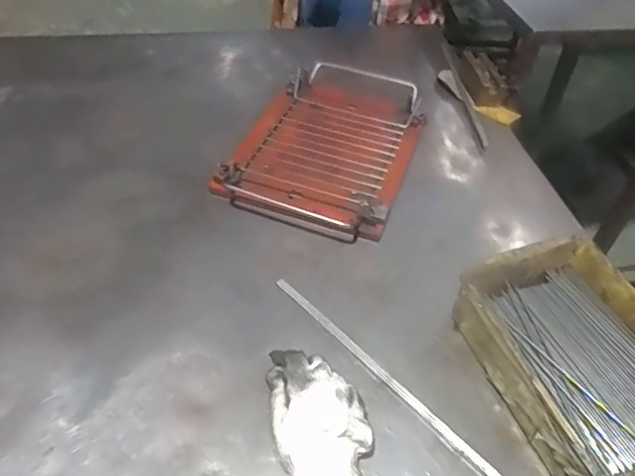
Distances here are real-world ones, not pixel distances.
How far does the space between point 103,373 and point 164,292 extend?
0.104m

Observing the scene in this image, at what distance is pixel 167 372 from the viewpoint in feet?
1.845

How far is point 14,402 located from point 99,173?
0.343m

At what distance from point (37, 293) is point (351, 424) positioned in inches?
15.02

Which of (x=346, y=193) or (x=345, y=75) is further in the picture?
(x=345, y=75)

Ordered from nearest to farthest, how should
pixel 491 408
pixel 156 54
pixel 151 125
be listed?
1. pixel 491 408
2. pixel 151 125
3. pixel 156 54

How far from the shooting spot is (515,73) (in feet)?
3.080

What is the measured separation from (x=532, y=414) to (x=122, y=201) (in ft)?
1.806

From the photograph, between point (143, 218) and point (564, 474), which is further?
point (143, 218)

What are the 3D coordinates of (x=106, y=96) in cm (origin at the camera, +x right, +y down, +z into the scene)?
(-35.5, -23.8, 92.6)

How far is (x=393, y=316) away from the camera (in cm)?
62.4

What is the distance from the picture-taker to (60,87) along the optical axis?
3.077 feet

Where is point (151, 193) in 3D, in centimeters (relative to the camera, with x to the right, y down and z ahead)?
(-21.9, -5.9, 72.9)

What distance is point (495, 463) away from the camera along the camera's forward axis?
518 mm

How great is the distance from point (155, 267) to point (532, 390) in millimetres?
428

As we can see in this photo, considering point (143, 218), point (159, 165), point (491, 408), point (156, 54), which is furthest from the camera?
point (156, 54)

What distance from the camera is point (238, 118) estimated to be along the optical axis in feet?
2.812

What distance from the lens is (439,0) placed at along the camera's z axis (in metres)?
1.244

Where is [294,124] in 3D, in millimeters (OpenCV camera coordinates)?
(-35, -179, 850)

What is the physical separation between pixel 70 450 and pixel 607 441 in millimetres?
493

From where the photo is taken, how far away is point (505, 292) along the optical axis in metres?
0.604

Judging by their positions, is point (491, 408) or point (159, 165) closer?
point (491, 408)

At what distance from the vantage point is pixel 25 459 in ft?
1.641
